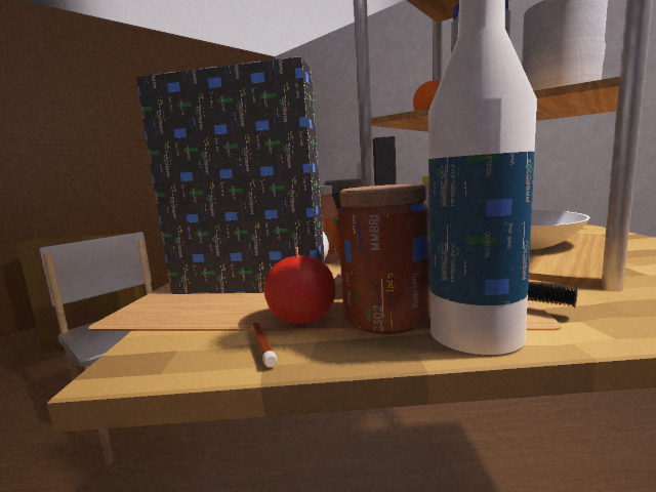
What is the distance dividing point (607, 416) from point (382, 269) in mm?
1797

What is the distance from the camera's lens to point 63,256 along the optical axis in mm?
1592

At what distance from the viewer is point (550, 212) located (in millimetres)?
631

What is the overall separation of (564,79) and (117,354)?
0.559m

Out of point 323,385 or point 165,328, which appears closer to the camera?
point 323,385

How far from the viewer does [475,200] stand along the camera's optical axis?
256 mm

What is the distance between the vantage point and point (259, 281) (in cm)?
45.7

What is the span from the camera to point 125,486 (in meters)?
1.332

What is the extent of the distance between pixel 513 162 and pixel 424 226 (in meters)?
0.086

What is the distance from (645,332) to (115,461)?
70.71 inches

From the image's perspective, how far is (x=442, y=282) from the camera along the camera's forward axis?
0.287m

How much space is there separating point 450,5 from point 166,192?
59.2 centimetres

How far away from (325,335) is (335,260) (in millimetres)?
273

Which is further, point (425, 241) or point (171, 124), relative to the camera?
point (171, 124)

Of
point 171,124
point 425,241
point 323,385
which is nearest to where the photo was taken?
point 323,385

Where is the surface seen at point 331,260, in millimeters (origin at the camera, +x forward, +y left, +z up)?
(595, -6, -25)

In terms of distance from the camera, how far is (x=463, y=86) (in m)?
0.249

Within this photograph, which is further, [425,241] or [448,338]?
[425,241]

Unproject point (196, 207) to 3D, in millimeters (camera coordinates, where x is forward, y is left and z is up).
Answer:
(449, 164, 48)

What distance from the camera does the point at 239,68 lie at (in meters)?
0.406

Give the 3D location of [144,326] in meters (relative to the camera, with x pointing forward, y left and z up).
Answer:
(0.378, 0.193, -0.084)

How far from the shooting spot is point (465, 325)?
0.278m

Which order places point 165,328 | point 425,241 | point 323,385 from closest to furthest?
1. point 323,385
2. point 425,241
3. point 165,328
